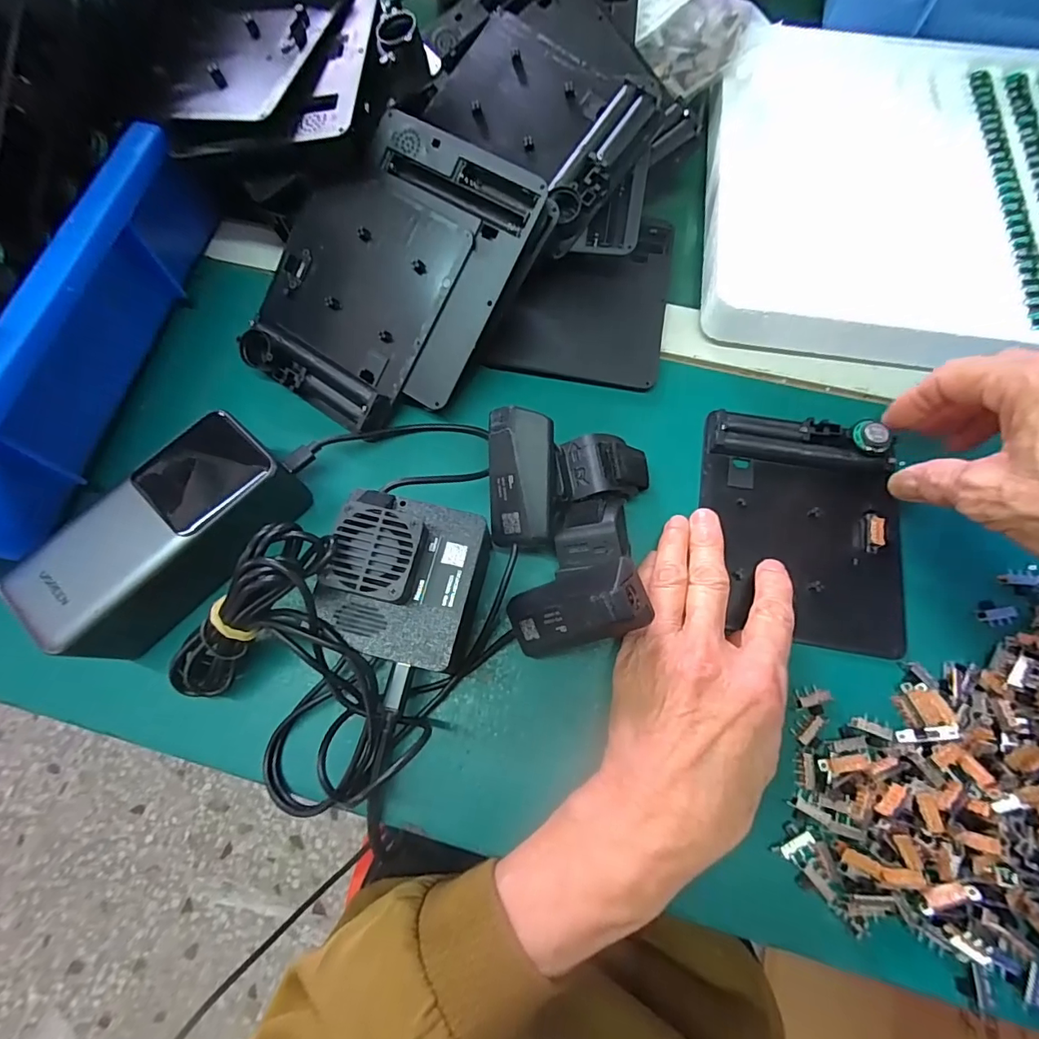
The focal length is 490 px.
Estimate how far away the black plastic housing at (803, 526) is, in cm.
27.3
